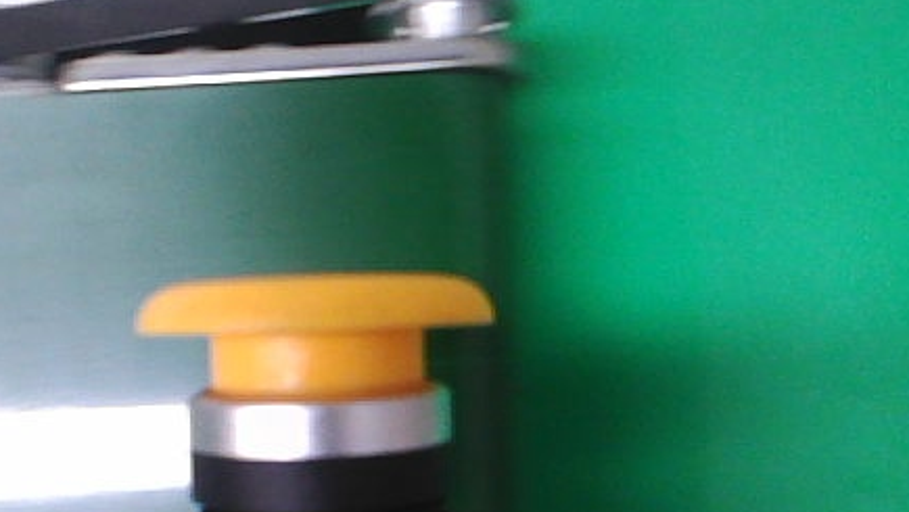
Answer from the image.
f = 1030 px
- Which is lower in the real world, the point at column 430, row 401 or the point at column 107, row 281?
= point at column 107, row 281
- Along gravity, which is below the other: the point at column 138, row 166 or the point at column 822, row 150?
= point at column 822, row 150
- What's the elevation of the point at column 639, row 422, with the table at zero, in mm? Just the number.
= 0
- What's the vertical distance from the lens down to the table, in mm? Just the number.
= 244
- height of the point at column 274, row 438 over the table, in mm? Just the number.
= 144
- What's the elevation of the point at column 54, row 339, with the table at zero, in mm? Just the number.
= 60
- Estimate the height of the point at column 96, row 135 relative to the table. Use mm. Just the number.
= 61
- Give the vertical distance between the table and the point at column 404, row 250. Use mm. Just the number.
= 60
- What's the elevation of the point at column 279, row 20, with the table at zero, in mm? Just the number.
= 51
